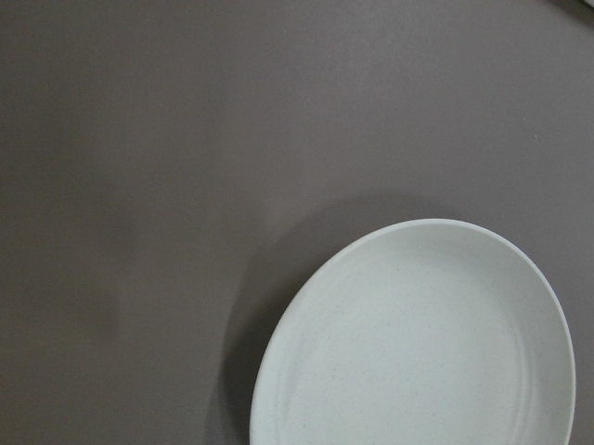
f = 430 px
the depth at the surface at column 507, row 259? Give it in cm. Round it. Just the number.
25
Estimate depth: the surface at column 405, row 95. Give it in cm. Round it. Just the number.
25
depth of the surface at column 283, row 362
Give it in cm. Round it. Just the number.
21
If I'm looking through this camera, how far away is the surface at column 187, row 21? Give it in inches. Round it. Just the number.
8
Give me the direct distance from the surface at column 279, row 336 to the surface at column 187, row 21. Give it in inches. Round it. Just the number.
6
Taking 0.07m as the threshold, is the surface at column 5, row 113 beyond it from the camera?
yes
